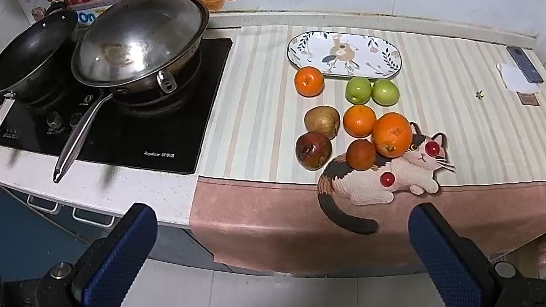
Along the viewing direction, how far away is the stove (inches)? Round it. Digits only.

24

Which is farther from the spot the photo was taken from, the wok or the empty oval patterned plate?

empty oval patterned plate

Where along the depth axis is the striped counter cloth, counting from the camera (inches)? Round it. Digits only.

24

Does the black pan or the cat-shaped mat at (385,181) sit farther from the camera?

black pan

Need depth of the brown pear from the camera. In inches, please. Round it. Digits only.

21

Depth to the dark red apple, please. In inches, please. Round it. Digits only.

19

